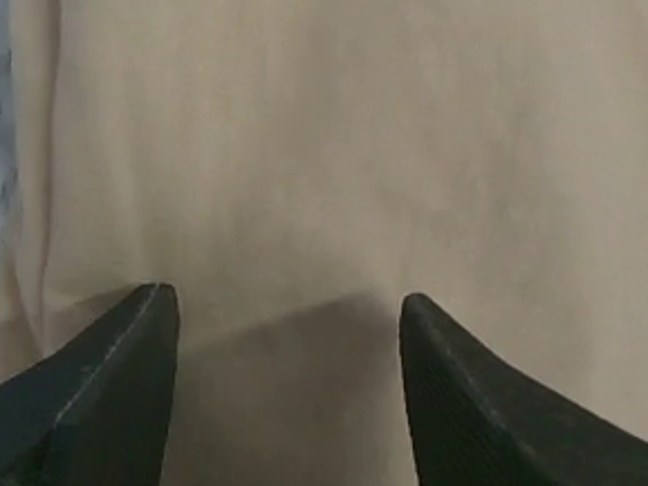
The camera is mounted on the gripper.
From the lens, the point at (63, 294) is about 14.4 cm away.
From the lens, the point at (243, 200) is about 15.5 cm away.
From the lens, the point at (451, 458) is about 10.1 cm away.
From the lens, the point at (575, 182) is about 18.3 cm away.
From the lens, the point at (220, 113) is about 15.2 cm away.
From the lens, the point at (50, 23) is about 14.3 cm away.
